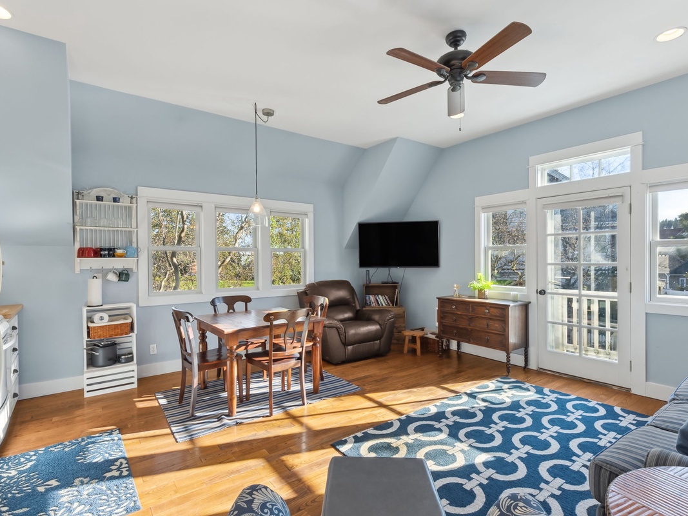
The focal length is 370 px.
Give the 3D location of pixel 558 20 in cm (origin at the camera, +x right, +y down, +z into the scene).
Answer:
(143, -158, 247)

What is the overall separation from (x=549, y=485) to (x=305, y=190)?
4.51 metres

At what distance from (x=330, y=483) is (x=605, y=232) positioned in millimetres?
3903

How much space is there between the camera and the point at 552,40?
271 centimetres

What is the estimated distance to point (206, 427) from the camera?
3.01 meters

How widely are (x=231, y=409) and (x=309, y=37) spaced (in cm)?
300

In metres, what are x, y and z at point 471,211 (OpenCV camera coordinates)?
(1.77, -0.64, 5.13)

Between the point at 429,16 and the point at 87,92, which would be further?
the point at 87,92

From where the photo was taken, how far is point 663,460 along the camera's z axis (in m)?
1.44

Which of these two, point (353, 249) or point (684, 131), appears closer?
point (684, 131)

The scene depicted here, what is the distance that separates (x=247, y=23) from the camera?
248cm

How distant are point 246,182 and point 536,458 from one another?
435 centimetres

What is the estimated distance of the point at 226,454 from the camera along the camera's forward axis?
260cm

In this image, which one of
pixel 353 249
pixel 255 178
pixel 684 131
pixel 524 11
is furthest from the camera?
pixel 353 249

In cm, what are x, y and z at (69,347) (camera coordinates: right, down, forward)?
(-285, 93, 388)

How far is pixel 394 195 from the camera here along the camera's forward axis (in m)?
5.66

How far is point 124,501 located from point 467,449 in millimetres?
2158

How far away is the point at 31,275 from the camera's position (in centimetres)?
371

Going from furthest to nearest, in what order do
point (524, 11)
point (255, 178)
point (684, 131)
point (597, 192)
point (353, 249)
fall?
1. point (353, 249)
2. point (255, 178)
3. point (597, 192)
4. point (684, 131)
5. point (524, 11)

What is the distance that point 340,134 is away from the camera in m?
4.83

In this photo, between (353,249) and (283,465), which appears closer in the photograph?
(283,465)

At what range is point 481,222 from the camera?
5011 mm

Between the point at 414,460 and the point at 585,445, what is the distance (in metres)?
1.94
